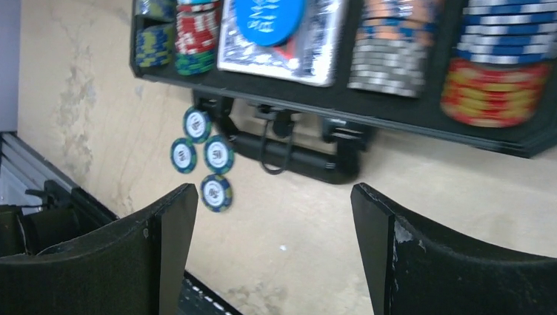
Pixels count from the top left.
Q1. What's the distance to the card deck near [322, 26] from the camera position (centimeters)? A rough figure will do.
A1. 19

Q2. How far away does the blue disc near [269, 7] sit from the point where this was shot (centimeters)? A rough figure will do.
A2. 19

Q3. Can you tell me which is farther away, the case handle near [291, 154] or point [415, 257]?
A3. case handle near [291, 154]

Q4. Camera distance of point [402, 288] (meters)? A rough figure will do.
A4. 0.09

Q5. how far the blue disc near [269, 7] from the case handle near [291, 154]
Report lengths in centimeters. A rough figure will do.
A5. 11

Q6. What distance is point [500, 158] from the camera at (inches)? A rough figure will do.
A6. 8

